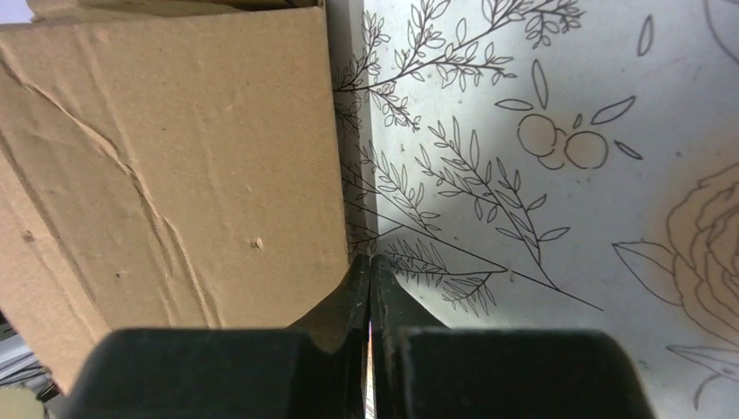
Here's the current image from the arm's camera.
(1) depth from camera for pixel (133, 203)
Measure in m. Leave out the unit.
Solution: 0.112
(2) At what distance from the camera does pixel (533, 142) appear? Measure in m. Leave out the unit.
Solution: 0.083
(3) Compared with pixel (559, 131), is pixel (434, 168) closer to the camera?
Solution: no
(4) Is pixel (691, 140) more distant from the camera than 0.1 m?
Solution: no
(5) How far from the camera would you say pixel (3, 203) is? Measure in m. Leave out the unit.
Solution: 0.103
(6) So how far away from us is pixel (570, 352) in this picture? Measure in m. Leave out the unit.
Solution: 0.032
